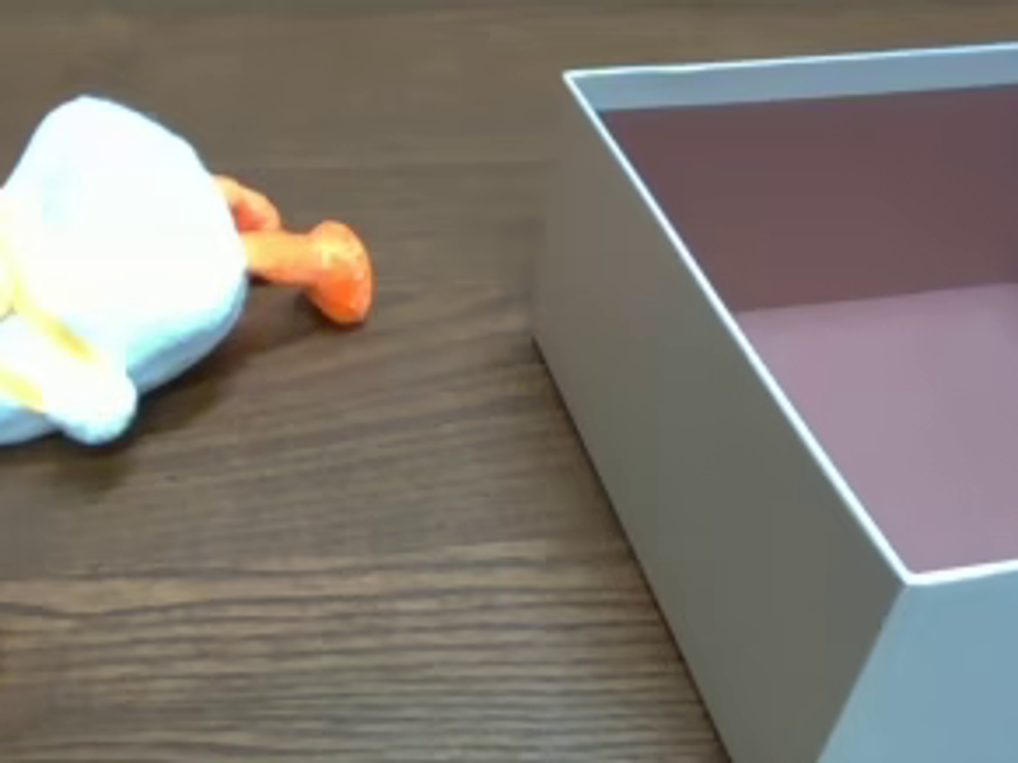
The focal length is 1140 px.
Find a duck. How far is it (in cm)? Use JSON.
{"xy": [64, 302], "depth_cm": 30.2}
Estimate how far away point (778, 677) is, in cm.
23.4
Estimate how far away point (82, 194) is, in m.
0.305
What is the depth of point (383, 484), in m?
0.327
